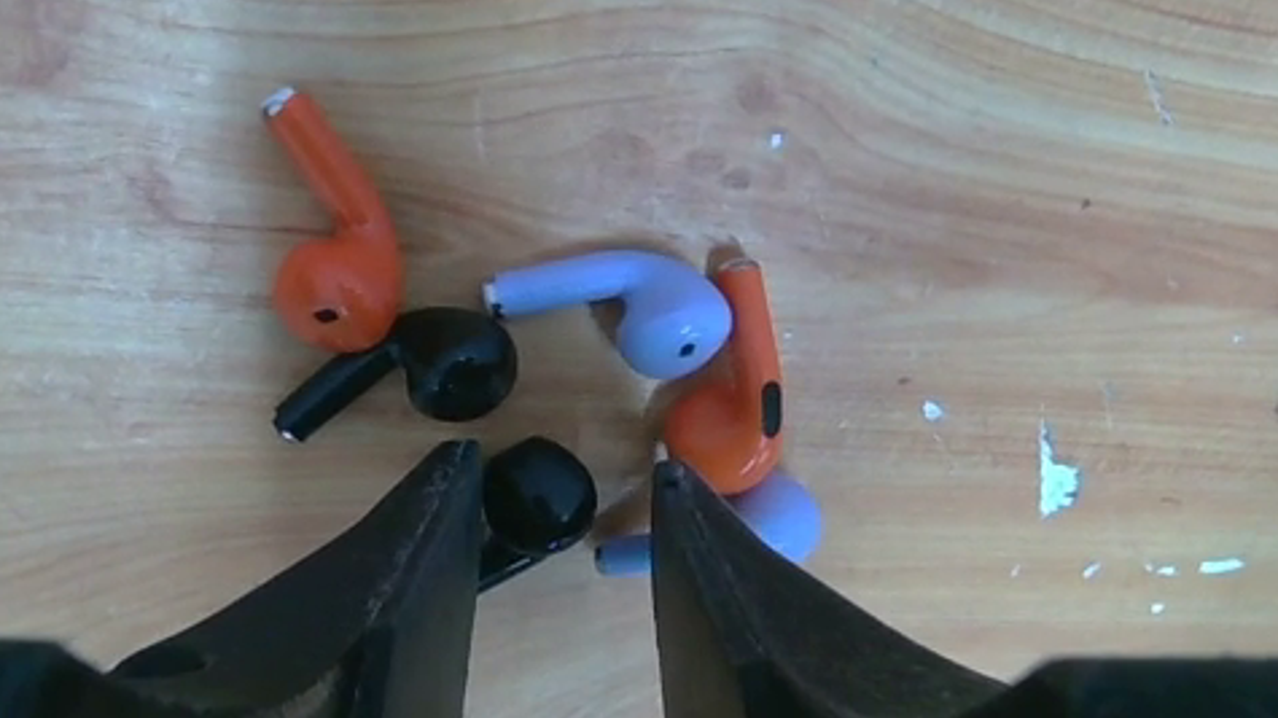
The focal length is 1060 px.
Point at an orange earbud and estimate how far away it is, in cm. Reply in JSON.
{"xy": [340, 283], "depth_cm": 12.8}
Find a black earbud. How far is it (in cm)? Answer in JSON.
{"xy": [453, 356], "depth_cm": 13.5}
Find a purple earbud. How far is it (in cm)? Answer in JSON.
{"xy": [673, 324], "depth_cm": 13.7}
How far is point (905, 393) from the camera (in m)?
0.161
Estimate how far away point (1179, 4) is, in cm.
14.6
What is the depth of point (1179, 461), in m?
0.175
